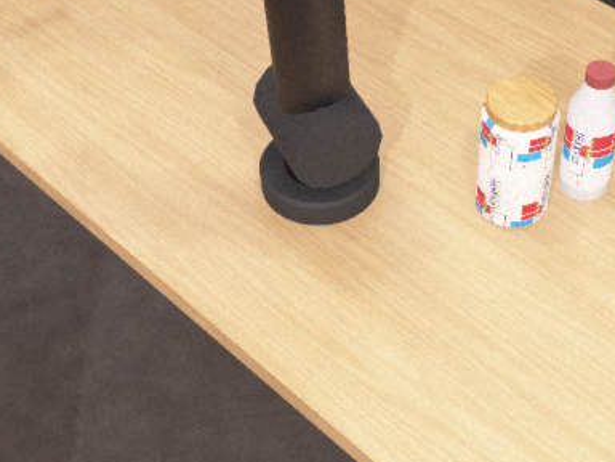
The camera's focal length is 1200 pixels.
Is the bottle at (591, 133) less than 180 centimetres out from the lens?
yes
Is the jar at (516, 151) further away from the camera than the spot at (15, 119)?
no
Is the spot at (313, 169) in front of the spot at (367, 82), as seen from the camera?
yes
